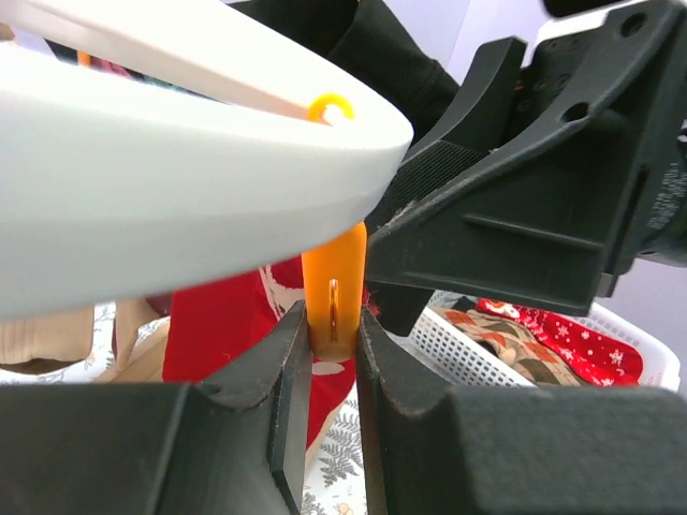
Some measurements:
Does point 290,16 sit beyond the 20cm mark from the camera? yes
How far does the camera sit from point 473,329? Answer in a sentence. From the viewpoint of this photo, point 473,329 is 60.4cm away.
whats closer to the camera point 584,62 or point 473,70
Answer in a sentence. Between point 584,62 and point 473,70, the one more in the foreground is point 584,62.
